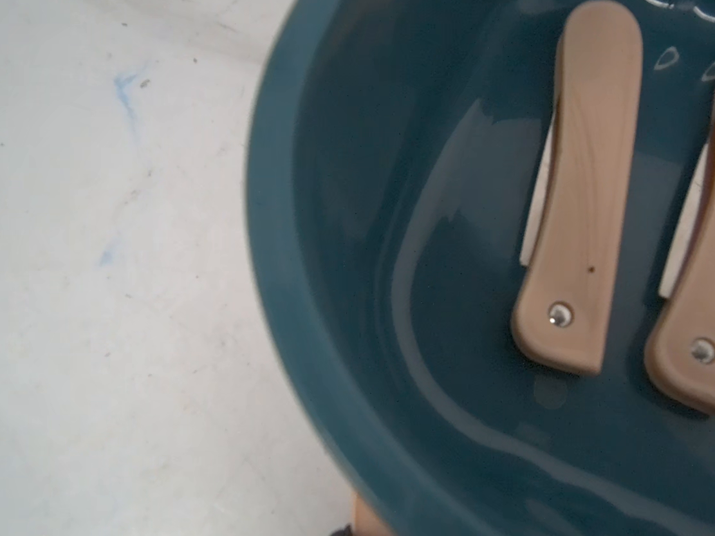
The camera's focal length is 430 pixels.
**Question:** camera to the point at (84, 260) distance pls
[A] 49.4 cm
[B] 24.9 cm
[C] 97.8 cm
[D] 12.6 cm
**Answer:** D

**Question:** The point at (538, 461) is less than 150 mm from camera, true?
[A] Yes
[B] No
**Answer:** A

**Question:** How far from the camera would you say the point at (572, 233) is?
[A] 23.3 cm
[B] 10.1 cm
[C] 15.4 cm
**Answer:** B

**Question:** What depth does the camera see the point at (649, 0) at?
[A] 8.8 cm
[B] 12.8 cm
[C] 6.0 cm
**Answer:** B

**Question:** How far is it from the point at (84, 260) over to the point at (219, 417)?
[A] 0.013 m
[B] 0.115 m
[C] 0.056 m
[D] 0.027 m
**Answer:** C

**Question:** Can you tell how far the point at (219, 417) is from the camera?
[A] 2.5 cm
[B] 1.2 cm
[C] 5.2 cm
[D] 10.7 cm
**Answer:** D

